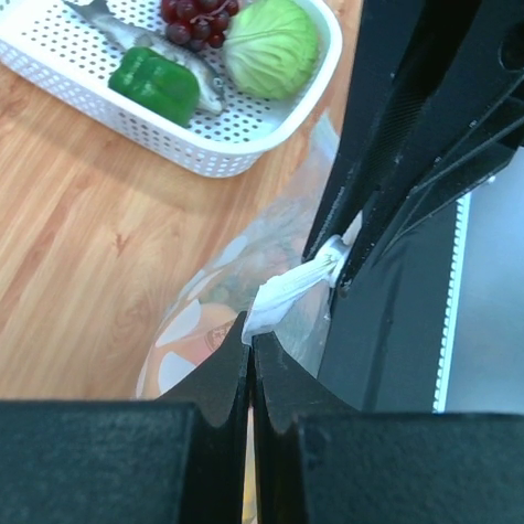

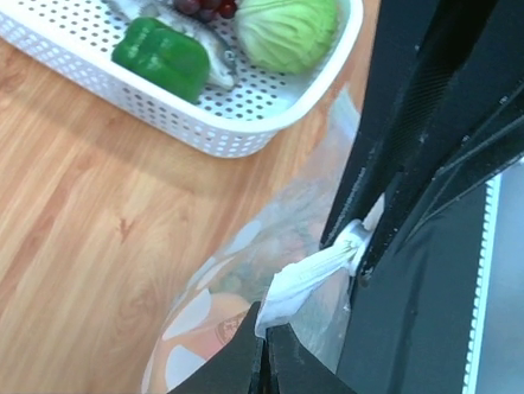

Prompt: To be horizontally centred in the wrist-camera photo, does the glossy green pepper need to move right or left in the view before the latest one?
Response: right

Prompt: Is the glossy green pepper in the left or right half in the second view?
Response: left

